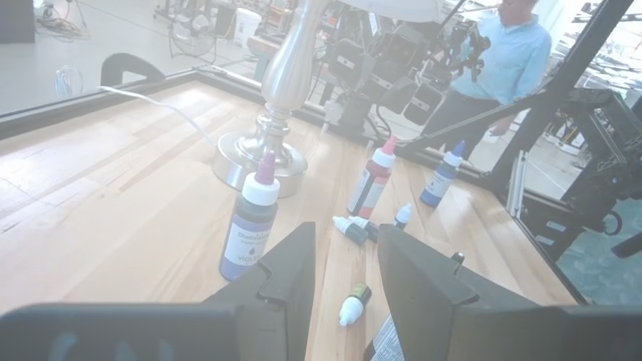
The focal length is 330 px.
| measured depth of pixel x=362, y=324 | 28.4 centimetres |
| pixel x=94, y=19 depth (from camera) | 419.1 centimetres |
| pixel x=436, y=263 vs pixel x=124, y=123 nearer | Pixel x=436, y=263 |
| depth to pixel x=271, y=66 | 38.7 centimetres |
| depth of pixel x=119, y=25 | 432.5 centimetres |
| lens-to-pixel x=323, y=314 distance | 28.0 centimetres |
